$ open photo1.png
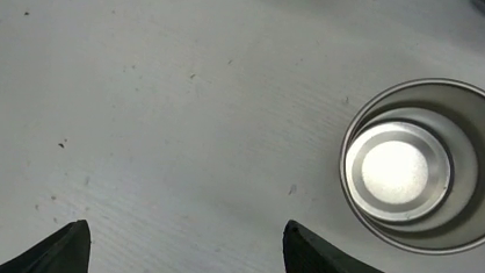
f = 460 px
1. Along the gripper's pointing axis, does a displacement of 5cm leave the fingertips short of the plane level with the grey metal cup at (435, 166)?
Yes.
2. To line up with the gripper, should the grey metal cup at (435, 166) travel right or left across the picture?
left
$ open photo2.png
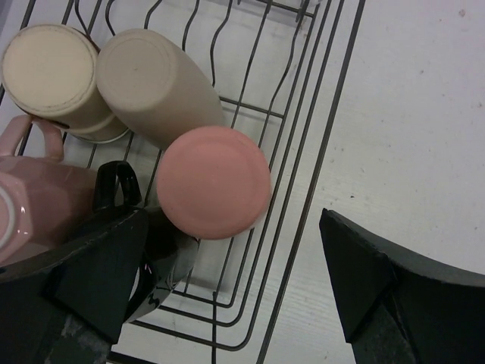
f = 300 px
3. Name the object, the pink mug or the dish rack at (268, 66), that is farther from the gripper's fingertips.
dish rack
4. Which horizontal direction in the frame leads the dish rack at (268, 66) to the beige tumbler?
left
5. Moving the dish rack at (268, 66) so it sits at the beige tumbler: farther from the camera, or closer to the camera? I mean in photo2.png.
closer
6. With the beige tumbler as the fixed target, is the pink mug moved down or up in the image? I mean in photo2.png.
up
